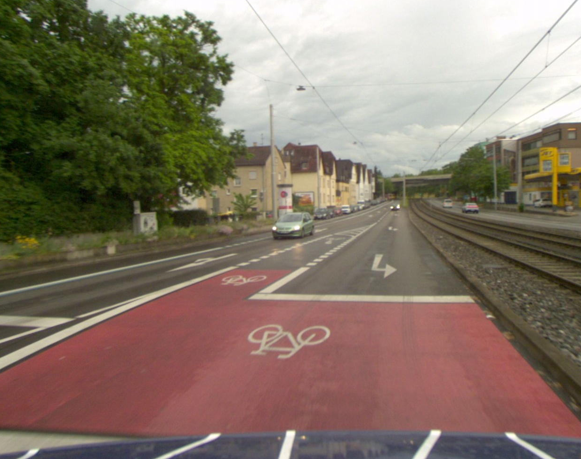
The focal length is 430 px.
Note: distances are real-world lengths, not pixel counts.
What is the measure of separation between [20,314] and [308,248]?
1078 centimetres

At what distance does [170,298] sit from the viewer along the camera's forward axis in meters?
8.64

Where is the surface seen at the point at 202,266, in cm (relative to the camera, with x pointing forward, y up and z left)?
(1357, -116, 277)

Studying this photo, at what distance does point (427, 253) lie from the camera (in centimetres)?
1448

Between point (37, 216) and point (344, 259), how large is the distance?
12484 mm

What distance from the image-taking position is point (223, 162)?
2828cm

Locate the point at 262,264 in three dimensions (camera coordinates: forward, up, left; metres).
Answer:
(13.65, -1.10, 0.91)

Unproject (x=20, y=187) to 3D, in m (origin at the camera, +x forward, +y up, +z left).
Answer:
(18.31, 1.83, 11.55)

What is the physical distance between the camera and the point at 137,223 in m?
25.8

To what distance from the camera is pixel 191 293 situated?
9.17m

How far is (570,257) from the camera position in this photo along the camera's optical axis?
13.9 meters

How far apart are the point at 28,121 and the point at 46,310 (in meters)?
12.7

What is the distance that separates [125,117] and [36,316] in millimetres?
14215

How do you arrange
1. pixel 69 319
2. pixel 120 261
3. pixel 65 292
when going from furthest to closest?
pixel 120 261
pixel 65 292
pixel 69 319

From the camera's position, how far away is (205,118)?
29056 millimetres

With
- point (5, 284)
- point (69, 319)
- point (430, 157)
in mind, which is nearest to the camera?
point (69, 319)

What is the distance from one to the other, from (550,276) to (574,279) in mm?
935

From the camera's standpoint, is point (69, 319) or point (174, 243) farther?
point (174, 243)

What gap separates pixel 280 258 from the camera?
15726 mm

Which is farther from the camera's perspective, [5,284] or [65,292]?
[5,284]

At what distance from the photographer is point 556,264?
501 inches

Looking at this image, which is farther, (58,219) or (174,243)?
(174,243)

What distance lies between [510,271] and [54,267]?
43.4 feet
